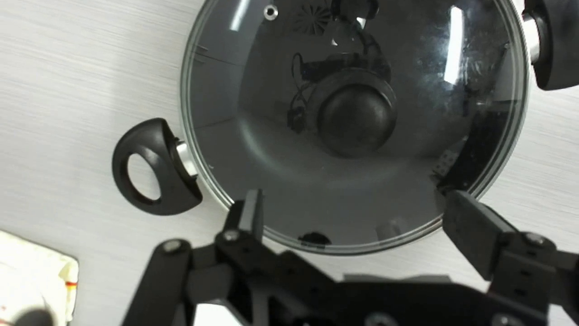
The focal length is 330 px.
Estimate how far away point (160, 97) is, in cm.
35.9
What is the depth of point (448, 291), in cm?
9.3
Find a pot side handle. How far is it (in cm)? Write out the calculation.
Location: (149, 141)
Edges: (131, 129), (172, 214)
Size in the image = √((172 - 131)² + (214 - 129)²) = 94 px
Real size ≈ 8.3 cm
Distance = focal length × real size / size in the image = 330 × 8.3 / 94 = 29.1 cm
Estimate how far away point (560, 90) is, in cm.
32.8
